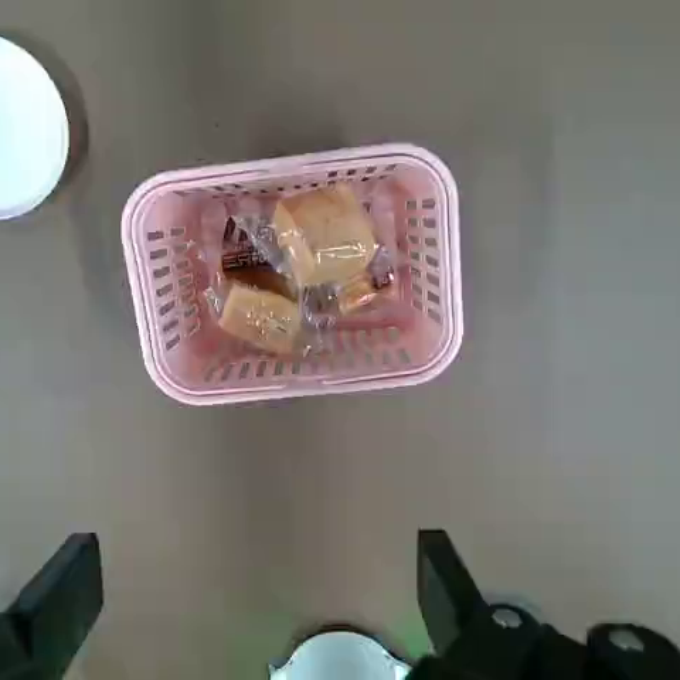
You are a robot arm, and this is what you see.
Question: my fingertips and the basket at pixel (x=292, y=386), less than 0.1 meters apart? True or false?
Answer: False

